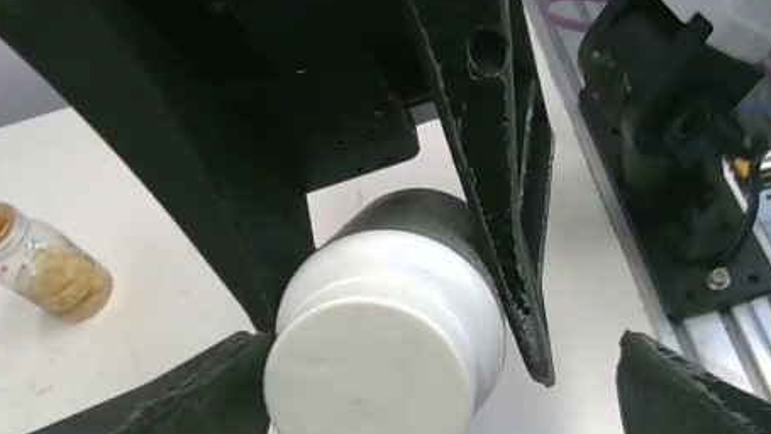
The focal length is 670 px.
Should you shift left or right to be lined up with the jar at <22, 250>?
left

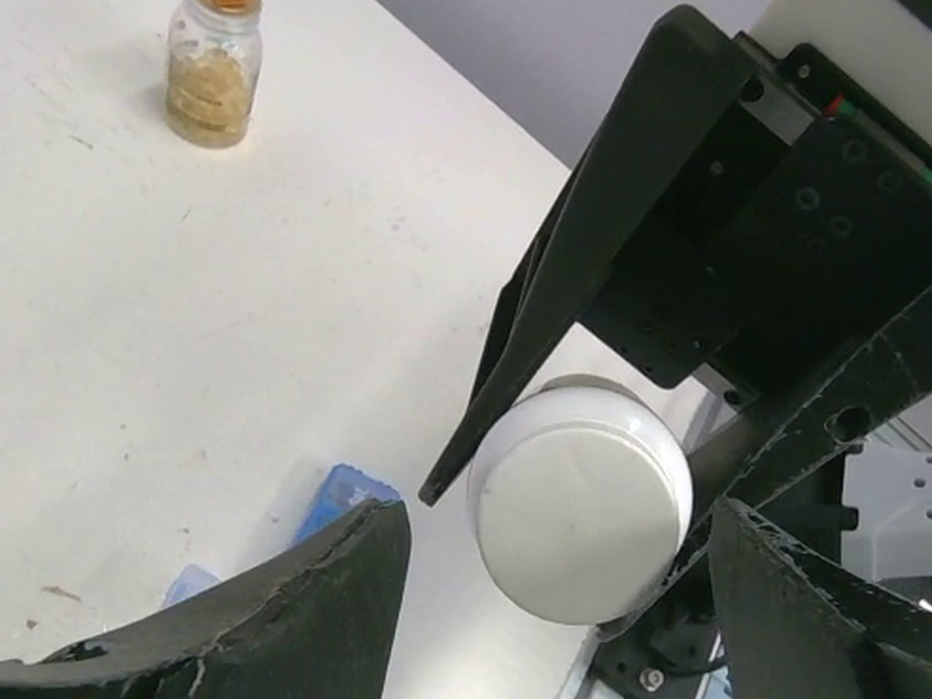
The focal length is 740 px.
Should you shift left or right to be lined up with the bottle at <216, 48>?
left

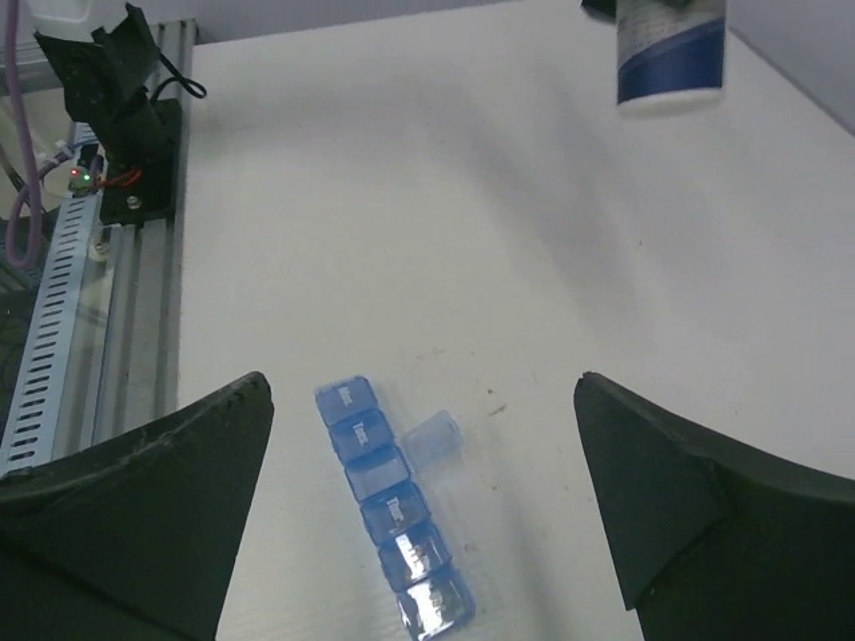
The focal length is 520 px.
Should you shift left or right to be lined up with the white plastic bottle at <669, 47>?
right

